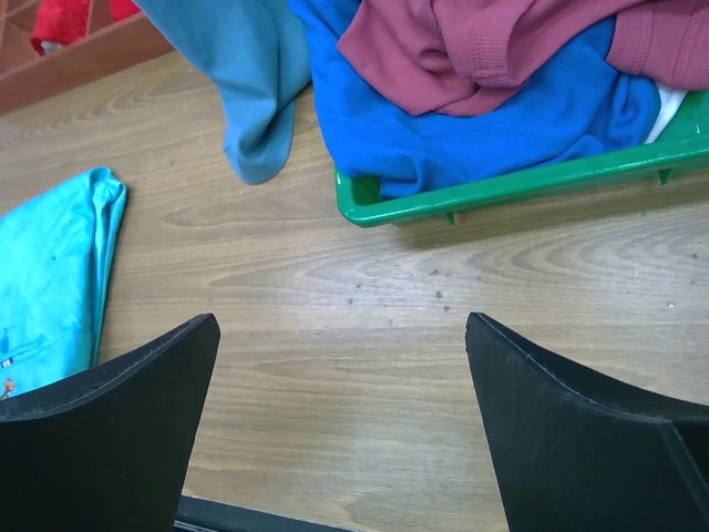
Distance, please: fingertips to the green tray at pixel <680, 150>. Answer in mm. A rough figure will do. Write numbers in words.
One hundred eighty-six millimetres
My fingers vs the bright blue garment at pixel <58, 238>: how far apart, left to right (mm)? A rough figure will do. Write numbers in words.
Left three hundred eight millimetres
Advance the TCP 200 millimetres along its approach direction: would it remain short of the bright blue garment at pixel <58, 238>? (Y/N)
Y
